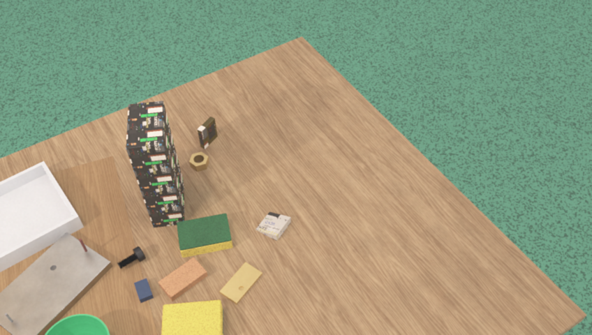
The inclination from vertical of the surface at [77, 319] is 10 degrees.
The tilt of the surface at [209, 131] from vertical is 0 degrees.
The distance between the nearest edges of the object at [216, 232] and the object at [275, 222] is 53 mm.
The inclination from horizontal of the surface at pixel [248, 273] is 0 degrees.
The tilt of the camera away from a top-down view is 40 degrees.
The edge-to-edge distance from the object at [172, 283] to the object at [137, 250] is 64 mm.
